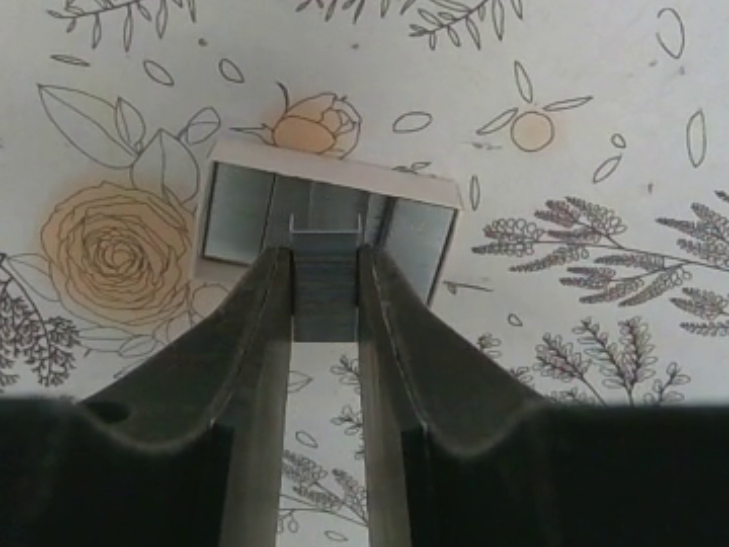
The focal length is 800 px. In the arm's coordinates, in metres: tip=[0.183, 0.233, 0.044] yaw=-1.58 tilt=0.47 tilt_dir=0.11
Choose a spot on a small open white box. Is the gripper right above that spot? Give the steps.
Small open white box: at (241, 213)
Going straight down, the gripper lands at: (325, 265)
Offset right in the picture: about -0.019 m
Offset up in the picture: about 0.001 m
Picture right, in the arm's axes = (cos(yaw), sin(yaw)) = (cos(-1.58), sin(-1.58)) = (-0.009, -1.000)
Picture up, in the arm's axes = (-sin(yaw), cos(yaw)) = (1.000, -0.009)
Move = offset right * picture right + offset up * picture up = -0.019 * (-0.009, -1.000) + 0.001 * (1.000, -0.009) = (0.001, 0.019) m
Target = tip + move = (0.183, 0.233) + (0.001, 0.019) = (0.184, 0.252) m
Distance to move = sqrt(0.001^2 + 0.019^2) = 0.019 m
Lined up (within 0.02 m)? 0.019 < 0.02, so yes
